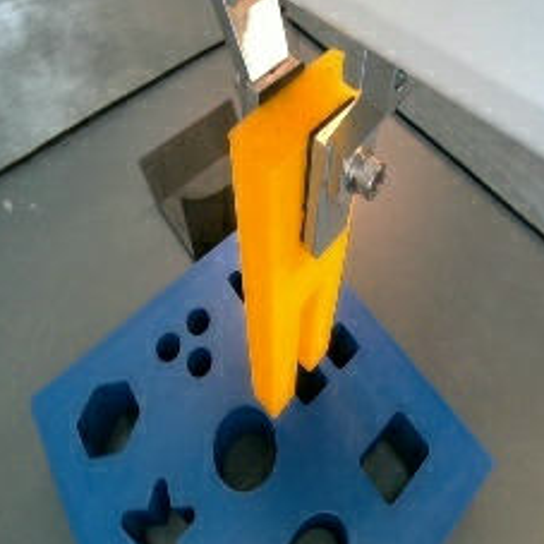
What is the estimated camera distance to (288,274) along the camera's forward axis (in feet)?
0.476

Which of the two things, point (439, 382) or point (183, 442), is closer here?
point (183, 442)

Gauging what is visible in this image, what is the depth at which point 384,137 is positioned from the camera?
1.476 feet

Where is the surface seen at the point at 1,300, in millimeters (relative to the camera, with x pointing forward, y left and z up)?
(359, 261, -21)

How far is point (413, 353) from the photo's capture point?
0.329 m

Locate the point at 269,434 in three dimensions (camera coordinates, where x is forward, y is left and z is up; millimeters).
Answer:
(280, 2, -92)

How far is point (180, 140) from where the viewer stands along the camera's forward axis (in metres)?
0.404

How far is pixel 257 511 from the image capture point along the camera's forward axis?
230 mm

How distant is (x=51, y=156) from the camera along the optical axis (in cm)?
44.6

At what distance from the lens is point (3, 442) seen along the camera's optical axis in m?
0.300

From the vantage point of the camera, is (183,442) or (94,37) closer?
(183,442)

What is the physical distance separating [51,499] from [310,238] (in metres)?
0.273

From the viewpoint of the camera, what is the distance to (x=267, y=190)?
114 millimetres

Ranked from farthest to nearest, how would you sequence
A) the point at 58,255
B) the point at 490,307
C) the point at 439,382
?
the point at 58,255
the point at 490,307
the point at 439,382

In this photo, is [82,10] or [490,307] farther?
[82,10]

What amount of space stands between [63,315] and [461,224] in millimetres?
402

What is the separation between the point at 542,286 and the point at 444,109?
18.2cm

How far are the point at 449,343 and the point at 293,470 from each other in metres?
0.178

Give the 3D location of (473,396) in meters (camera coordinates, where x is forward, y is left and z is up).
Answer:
(0.310, -0.169, -0.078)

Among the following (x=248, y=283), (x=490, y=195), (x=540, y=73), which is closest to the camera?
(x=540, y=73)

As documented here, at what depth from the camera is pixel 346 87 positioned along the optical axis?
0.416 feet

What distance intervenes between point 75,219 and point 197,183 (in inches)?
5.24

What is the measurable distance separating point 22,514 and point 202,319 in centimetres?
17.1
